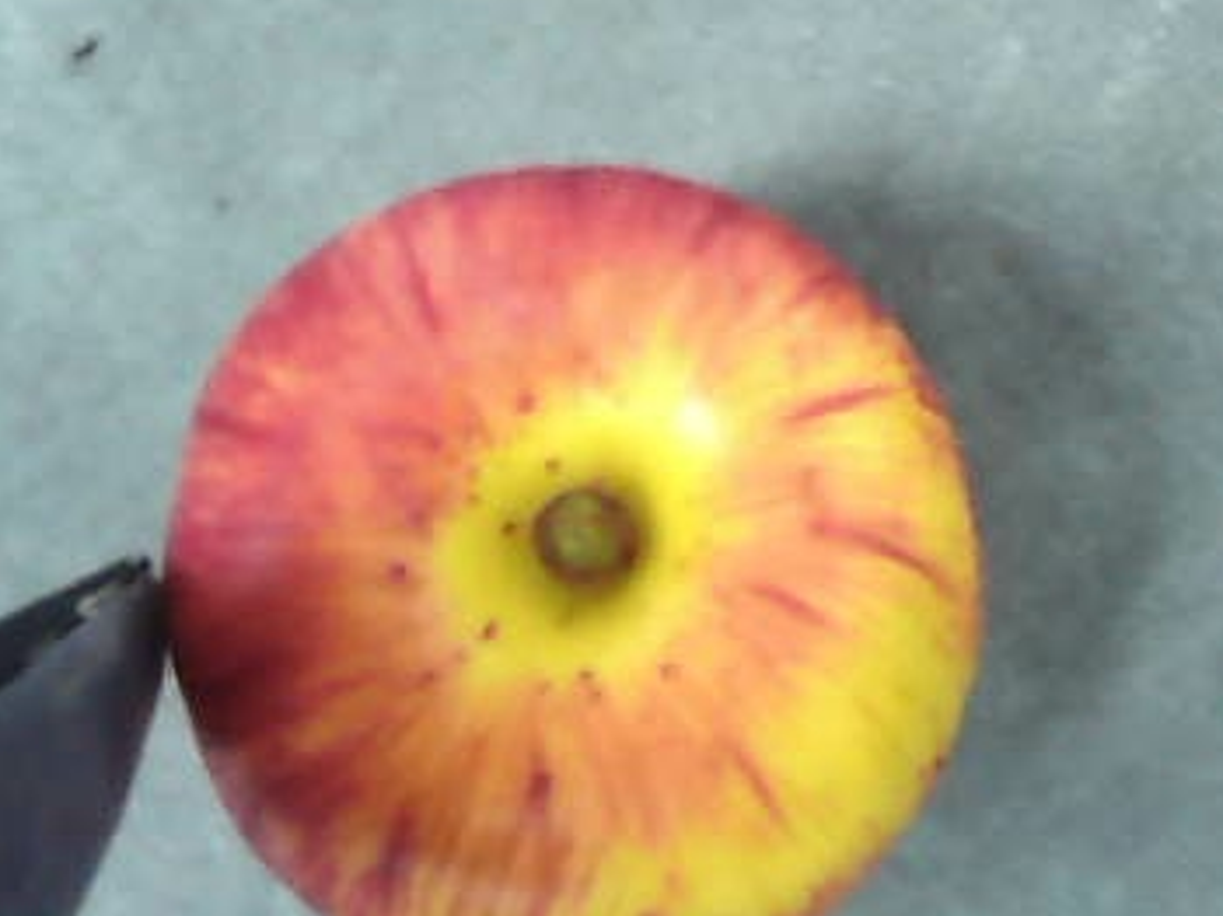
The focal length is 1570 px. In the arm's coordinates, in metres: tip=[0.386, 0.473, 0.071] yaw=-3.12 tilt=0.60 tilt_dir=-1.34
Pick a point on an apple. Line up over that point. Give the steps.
Apple: at (578, 617)
Where the gripper would land: (739, 604)
Error right in the picture ≈ -0.009 m
Error up in the picture ≈ -0.002 m
Picture right, in the arm's axes = (cos(yaw), sin(yaw)) = (cos(-3.12), sin(-3.12)) = (-1.000, -0.022)
Picture up, in the arm's axes = (-sin(yaw), cos(yaw)) = (0.022, -1.000)
Move = error right * picture right + error up * picture up = -0.009 * (-1.000, -0.022) + (-0.002) * (0.022, -1.000) = (0.009, 0.002) m
New position = tip + move = (0.386, 0.473) + (0.009, 0.002) = (0.395, 0.475) m
Length of the move = sqrt(0.009^2 + 0.002^2) = 0.009 m
Lined up already (within 0.02 m)? 0.009 < 0.02, so yes
